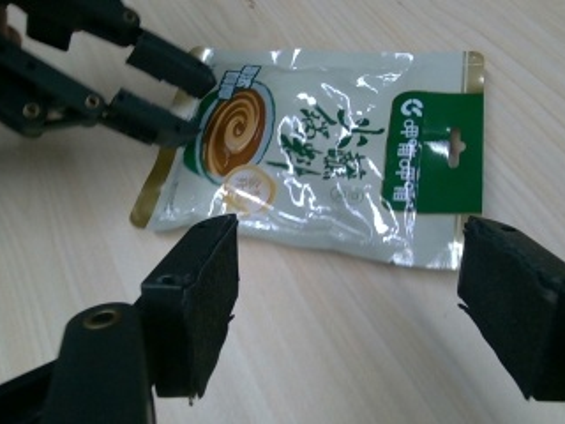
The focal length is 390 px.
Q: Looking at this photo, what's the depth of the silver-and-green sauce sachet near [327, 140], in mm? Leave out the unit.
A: 214
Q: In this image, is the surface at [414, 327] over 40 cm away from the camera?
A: No.
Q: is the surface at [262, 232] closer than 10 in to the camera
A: Yes.
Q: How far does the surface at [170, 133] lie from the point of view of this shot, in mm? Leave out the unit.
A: 214
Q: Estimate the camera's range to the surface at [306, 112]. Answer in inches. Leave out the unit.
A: 8.7
